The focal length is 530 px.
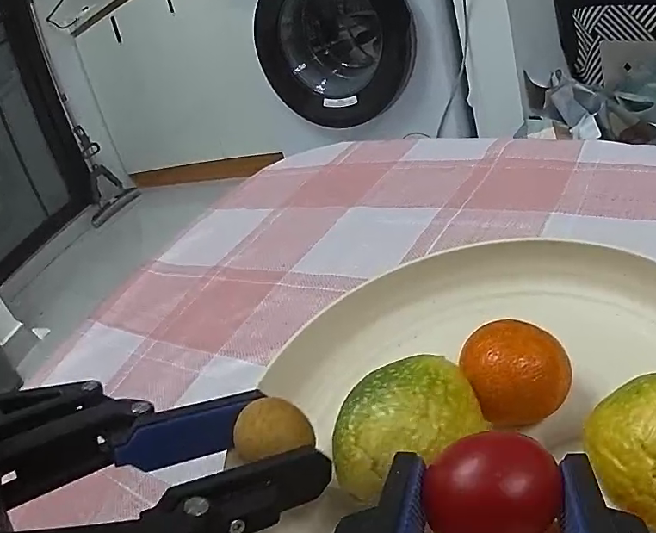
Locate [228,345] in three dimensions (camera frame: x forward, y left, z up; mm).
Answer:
(289, 56, -42)

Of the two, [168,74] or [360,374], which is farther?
[168,74]

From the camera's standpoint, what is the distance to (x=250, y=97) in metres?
1.659

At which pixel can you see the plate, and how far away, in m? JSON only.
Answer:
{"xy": [638, 281], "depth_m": 0.188}

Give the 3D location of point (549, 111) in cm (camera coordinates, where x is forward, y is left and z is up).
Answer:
(113.1, -49.6, 38.0)

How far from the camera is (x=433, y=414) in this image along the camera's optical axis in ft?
0.459

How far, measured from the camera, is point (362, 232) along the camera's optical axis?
33.8cm

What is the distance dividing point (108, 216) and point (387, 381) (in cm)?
237.7

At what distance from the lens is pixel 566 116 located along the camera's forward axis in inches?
43.79

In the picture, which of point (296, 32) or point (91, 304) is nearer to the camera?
point (296, 32)

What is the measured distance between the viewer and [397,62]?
3.781 ft

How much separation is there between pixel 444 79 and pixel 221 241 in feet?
3.029

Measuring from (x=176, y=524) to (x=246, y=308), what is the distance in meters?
0.199

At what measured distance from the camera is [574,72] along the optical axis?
1394mm

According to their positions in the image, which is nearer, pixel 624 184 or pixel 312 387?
pixel 312 387

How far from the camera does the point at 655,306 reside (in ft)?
0.588

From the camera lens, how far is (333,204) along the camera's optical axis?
388 mm

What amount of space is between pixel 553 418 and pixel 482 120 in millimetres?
1141
